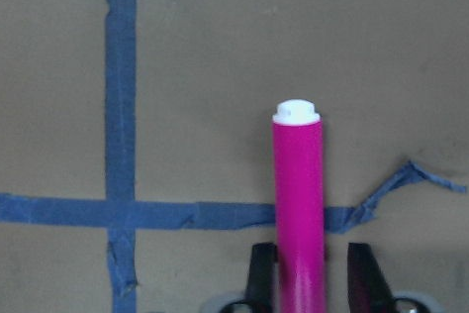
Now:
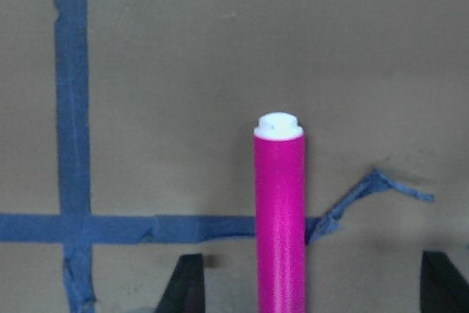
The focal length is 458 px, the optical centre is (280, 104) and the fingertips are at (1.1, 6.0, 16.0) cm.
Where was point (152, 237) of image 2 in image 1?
[193, 223]
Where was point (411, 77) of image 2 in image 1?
[444, 71]
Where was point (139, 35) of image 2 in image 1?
[184, 28]
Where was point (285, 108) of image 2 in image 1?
[320, 99]
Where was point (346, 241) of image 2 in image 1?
[380, 231]
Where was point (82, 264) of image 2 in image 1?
[125, 249]
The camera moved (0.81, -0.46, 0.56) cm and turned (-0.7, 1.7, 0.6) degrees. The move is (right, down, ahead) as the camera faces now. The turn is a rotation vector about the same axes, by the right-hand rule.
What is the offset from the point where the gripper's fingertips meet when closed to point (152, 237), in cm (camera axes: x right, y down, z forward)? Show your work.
In image 1: (193, 223)
Lens distortion: small
Corrected for the turn = (193, 223) rotated by (0.7, -1.7, -0.6) degrees = (180, 219)
Shift in x = 180 - 152 = 28 px
Pixels from centre = 180 - 280 = -100 px
Depth = (focal length × move right - pixels from centre × move ahead) / shift = (458 × 0.81 - (-100) × 0.56) / 28 = (370.98 - (-56)) / 28 = 426.98 / 28 = 15.2 cm
Right of the camera = (x - centre x) × depth / focal length = (152 - 280) × 15.2 / 458 = -4.2 cm
Down from the camera = (y - centre y) × depth / focal length = (237 - 104) × 15.2 / 458 = 4.4 cm
From the fingertips = (right, down, depth) - fingertips = (-4.2, 4.4, 15.2) - (1.1, 6.0, 16.0) = (-5.3, -1.6, -0.8) cm
Is that point where the fingertips would close? no
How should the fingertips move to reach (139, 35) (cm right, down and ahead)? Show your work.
In image 1: (184, 28)
Lens distortion: small
Corrected for the turn = (184, 28) rotated by (0.7, -1.7, -0.6) degrees = (169, 23)
Shift in x = 169 - 139 = 30 px
Pixels from centre = 169 - 280 = -111 px
Depth = (focal length × move right - pixels from centre × move ahead) / shift = (458 × 0.81 - (-111) × 0.56) / 30 = (370.98 - (-62.16)) / 30 = 433.14 / 30 = 14.4 cm
Right of the camera = (x - centre x) × depth / focal length = (139 - 280) × 14.4 / 458 = -4.4 cm
Down from the camera = (y - centre y) × depth / focal length = (35 - 104) × 14.4 / 458 = -2.2 cm
From the fingertips = (right, down, depth) - fingertips = (-4.4, -2.2, 14.4) - (1.1, 6.0, 16.0) = (-5.5, -8.2, -1.6) cm
Is that point where the fingertips would close? no
